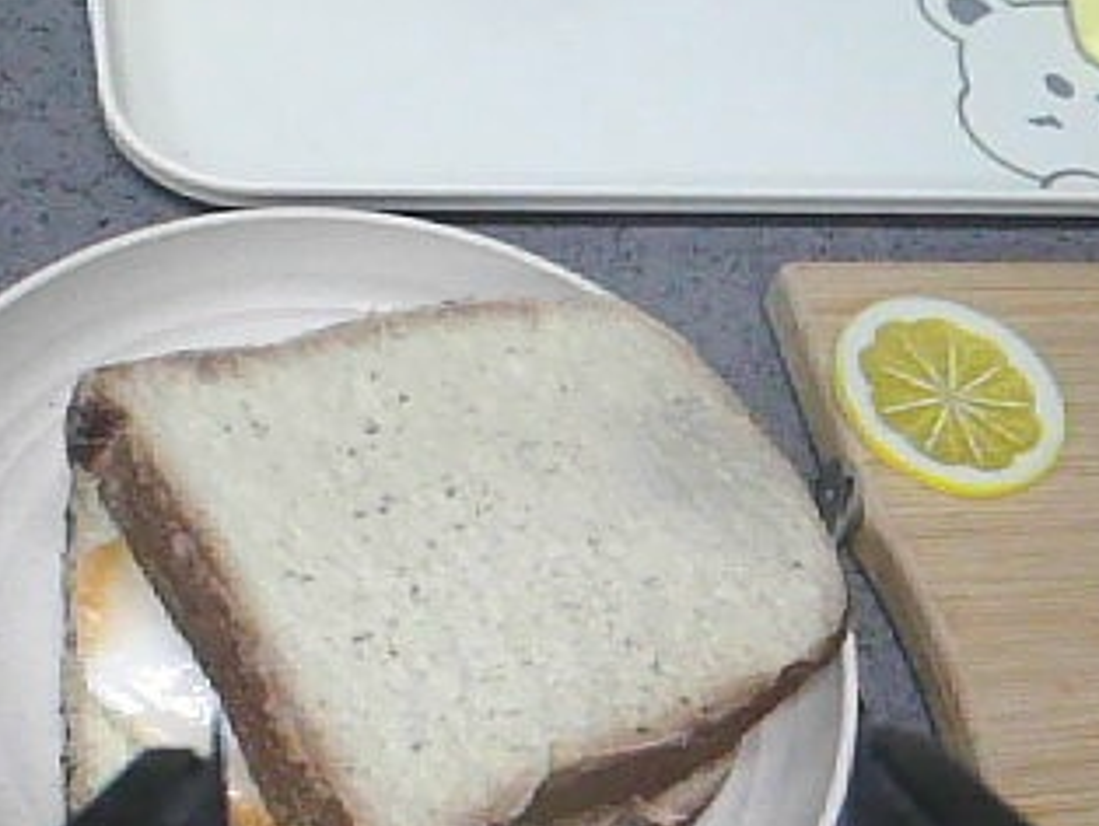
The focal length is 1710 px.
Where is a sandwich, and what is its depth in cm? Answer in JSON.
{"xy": [491, 568], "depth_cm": 31.4}
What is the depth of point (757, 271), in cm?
45.2
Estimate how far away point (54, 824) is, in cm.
31.3
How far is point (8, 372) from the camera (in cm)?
35.4
